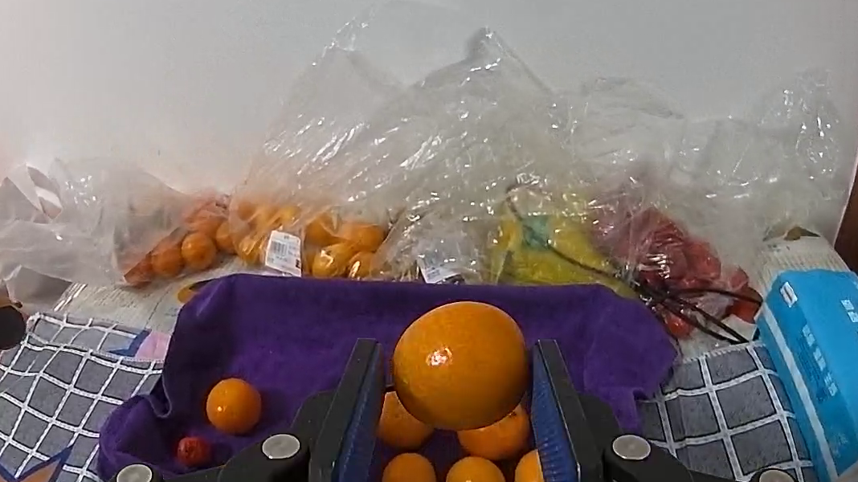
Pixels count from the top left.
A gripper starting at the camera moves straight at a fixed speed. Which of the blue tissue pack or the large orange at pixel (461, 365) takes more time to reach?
the blue tissue pack

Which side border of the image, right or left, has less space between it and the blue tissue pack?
right

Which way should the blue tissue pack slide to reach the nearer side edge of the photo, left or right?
right

